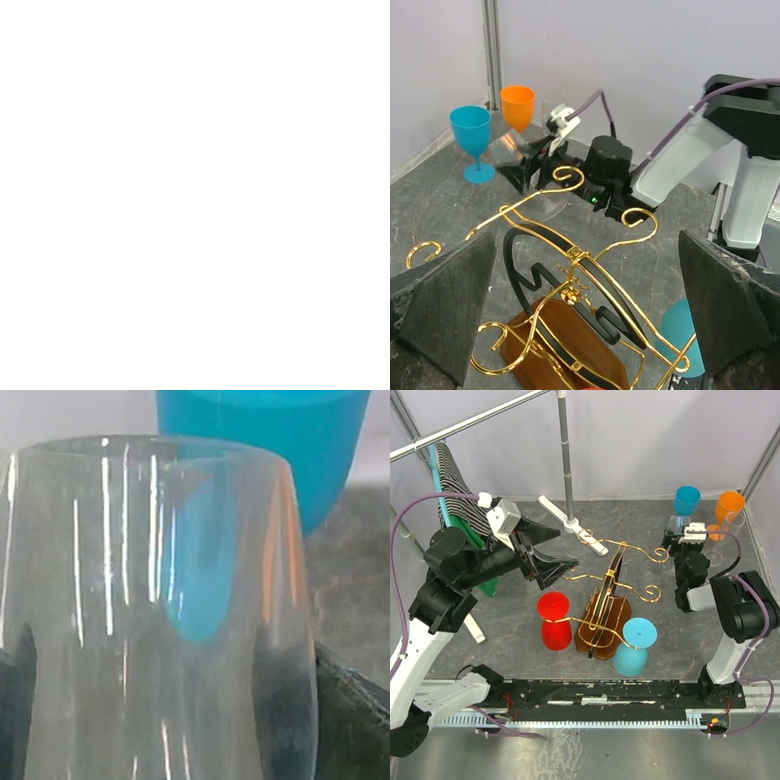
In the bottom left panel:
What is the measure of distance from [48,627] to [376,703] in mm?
54

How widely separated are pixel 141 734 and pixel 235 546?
0.106 ft

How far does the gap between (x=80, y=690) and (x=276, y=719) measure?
3.3cm

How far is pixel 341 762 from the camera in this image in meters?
0.118

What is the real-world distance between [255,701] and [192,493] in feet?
0.112

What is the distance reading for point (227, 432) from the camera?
21.7 cm

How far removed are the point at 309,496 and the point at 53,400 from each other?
0.743 ft

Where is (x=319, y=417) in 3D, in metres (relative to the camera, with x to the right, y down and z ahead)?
(0.040, -0.055, 0.213)

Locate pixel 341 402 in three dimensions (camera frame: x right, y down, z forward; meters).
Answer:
(0.047, -0.059, 0.213)

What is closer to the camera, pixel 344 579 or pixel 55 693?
pixel 55 693

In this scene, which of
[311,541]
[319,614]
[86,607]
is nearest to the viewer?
[86,607]

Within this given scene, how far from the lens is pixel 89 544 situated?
0.097 m

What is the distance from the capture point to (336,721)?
120 millimetres

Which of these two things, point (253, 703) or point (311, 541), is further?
point (311, 541)

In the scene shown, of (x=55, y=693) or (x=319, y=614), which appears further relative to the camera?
(x=319, y=614)

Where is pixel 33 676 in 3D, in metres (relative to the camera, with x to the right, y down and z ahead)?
(-0.025, 0.014, 0.097)

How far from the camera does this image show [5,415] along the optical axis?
1.335 ft

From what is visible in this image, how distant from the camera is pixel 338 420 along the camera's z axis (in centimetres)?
21.8

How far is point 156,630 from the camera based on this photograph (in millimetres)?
95

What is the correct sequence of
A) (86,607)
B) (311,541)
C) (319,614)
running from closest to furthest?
(86,607), (319,614), (311,541)

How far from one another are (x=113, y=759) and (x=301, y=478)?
0.159 metres

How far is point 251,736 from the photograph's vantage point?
4.06 inches

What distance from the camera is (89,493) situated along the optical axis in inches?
3.86
